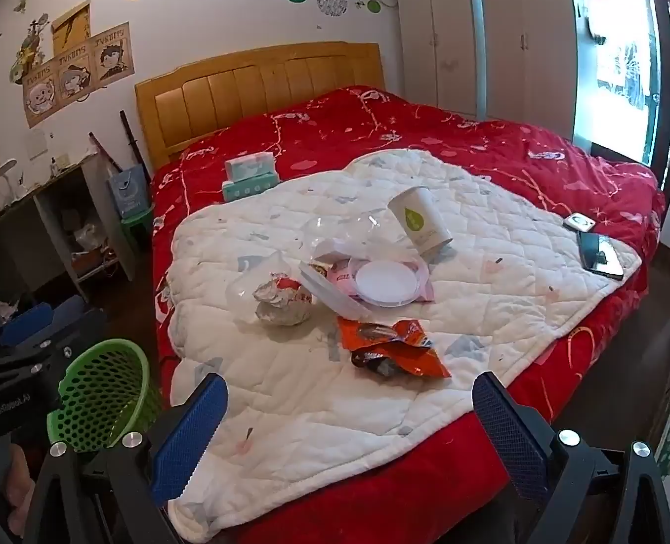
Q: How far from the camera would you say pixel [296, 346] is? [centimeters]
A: 31.1 cm
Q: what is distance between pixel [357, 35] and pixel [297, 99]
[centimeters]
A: 79.8 cm
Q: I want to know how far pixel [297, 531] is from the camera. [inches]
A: 6.0 in
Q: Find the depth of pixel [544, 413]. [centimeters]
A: 20.7 cm
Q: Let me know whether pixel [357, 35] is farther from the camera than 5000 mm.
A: No
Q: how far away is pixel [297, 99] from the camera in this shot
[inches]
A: 72.0 in
